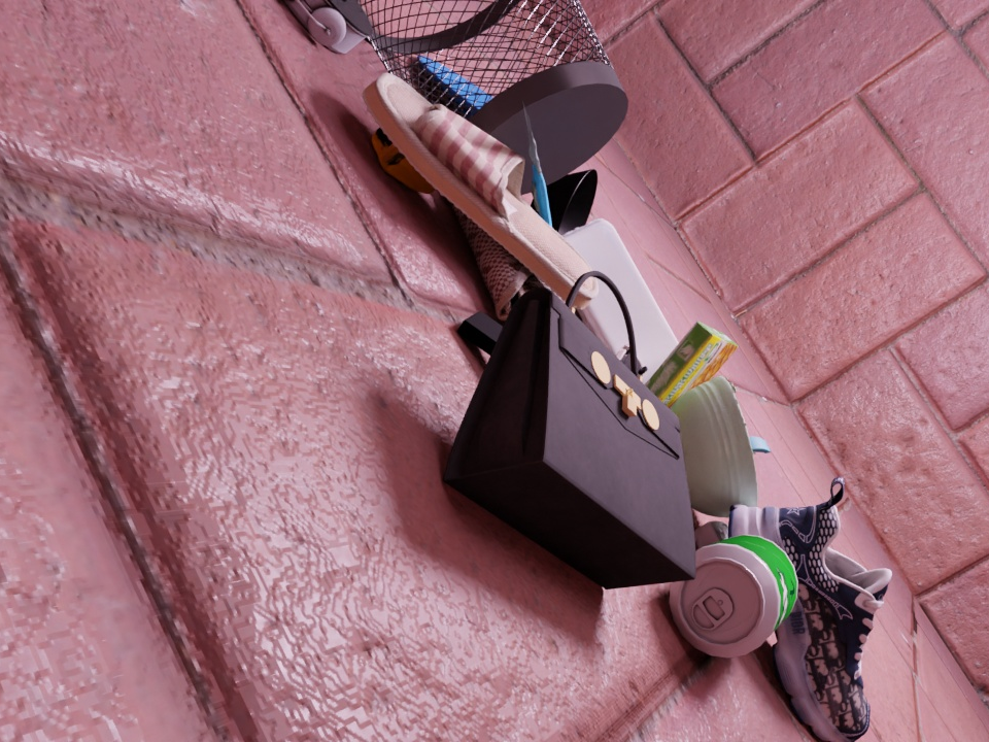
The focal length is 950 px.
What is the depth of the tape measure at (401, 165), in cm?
81.4
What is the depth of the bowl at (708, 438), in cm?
98.1
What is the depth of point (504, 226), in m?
0.786
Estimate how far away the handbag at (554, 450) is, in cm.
63.5
